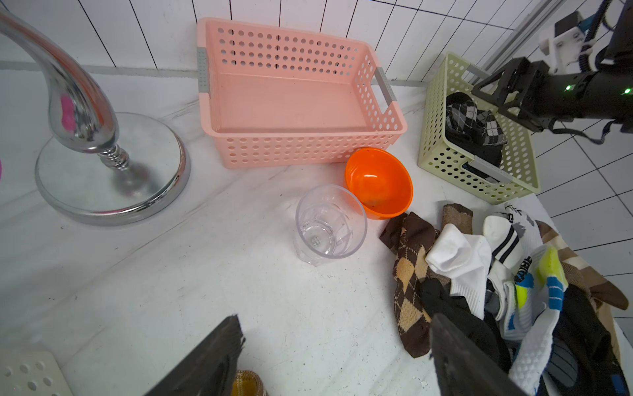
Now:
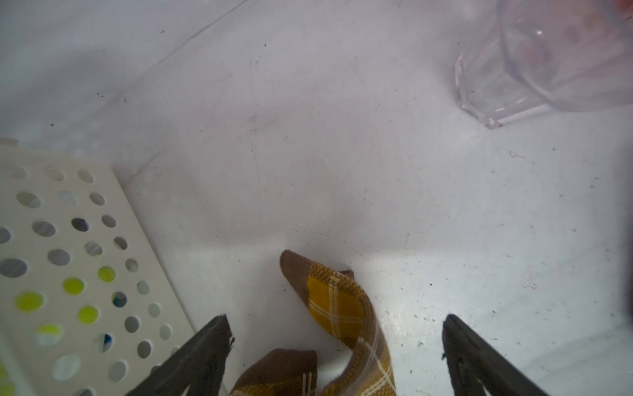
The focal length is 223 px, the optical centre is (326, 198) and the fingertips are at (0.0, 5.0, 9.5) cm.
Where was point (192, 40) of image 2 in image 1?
[138, 250]
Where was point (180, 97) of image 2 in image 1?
[126, 286]
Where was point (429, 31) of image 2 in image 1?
[280, 227]
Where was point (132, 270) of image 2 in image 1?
out of view
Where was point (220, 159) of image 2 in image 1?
[155, 321]
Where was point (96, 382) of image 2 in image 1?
out of view
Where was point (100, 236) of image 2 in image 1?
out of view
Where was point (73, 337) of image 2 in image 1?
out of view
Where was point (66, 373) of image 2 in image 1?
out of view
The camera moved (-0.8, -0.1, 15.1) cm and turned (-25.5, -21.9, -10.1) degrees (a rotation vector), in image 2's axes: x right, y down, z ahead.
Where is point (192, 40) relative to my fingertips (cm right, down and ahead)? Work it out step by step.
Match in image 1: (138, 250)
Lens distortion: small, but non-square pixels can throw off triangulation
Depth by eye ≈ 15.0 cm
Right of the camera ≈ -9.1 cm
Down from the camera ≈ -10.0 cm
Offset = (right, down, depth) − fingertips = (-9.1, -10.0, 15.0) − (0.0, 5.0, 9.5) = (-9.1, -15.0, 5.5) cm
Between the fingers? no
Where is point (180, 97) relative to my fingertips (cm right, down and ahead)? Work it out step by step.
Match in image 1: (126, 286)
Lens distortion: small
Corrected for the turn = (126, 286) rotated by (25.5, 21.9, 10.1) degrees = (248, 154)
Shift in x = 248 − 180 = 68 px
Pixels from centre = 248 − 326 = -78 px
Depth = (focal length × move right − pixels from centre × move ahead) / shift = (223 × (-0.8) − (-78) × 15.1) / 68 = (-178.4 − (-1177.8)) / 68 = 999.4 / 68 = 14.7 cm
Right of the camera ≈ -9.7 cm
Down from the camera ≈ -6.3 cm
Offset = (right, down, depth) − fingertips = (-9.7, -6.3, 14.7) − (0.0, 5.0, 9.5) = (-9.7, -11.3, 5.2) cm
Between the fingers? no
